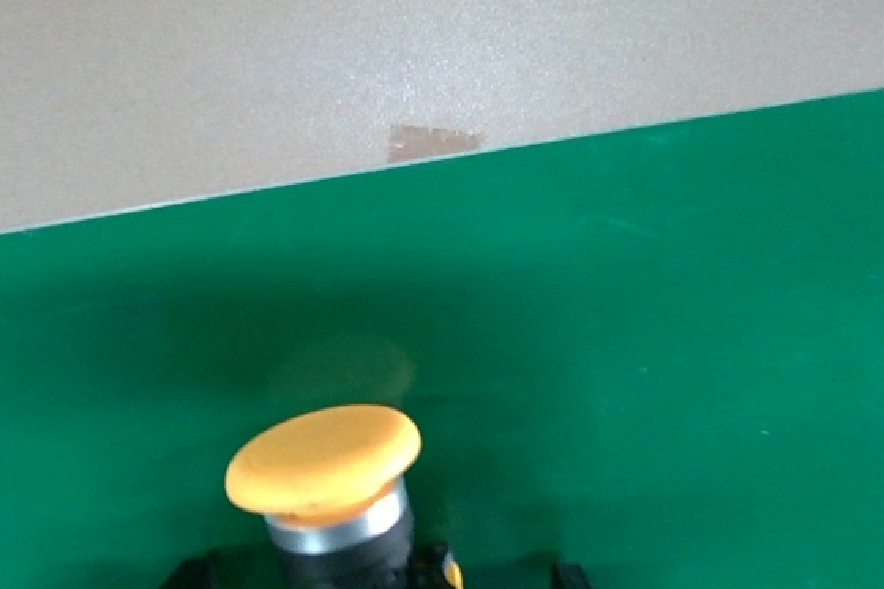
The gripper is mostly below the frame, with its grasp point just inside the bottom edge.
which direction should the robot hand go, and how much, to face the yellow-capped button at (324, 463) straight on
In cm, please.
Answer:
left by 1.0 / up by 4.4
